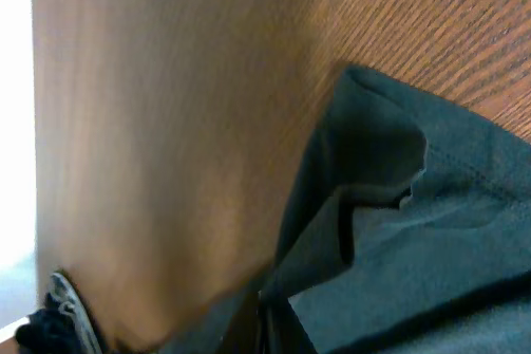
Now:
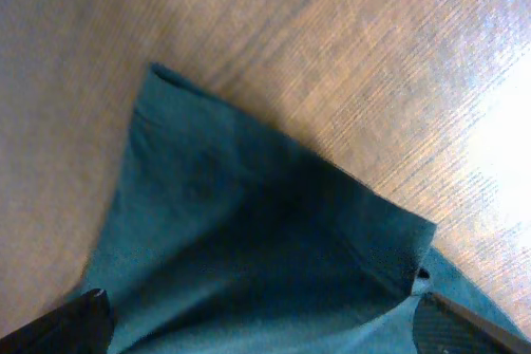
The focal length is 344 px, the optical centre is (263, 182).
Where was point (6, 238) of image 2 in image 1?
[221, 205]
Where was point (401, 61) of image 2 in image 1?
out of view
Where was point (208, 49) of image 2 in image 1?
[480, 33]
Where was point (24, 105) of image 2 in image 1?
[259, 90]
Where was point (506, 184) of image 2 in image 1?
out of view
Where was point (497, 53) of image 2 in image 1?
out of view
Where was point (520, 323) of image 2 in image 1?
out of view
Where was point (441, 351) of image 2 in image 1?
on the gripper
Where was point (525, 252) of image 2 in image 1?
out of view
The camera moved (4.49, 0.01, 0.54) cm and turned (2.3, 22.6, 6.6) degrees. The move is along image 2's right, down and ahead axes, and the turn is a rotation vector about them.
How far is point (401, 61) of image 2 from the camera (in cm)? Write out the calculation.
Same point in image 1: out of view, so can't triangulate
Depth by eye ≈ 13.2 cm
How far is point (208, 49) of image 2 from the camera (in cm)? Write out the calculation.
Same point in image 1: (480, 33)
Lens distortion: small
With the camera's turn undone = (480, 33) rotated by (-2.3, -22.6, -6.6) degrees = (306, 55)
Parallax in x = 306 - 208 = 98 px
Pixels from centre = 306 - 263 = 43 px
Depth = (focal length · move right - pixels from centre · move ahead) / parallax = (344 · 4.49 - 43 · 0.54) / 98 = (1544.56 - 23.22) / 98 = 1521.34 / 98 = 15.5 cm
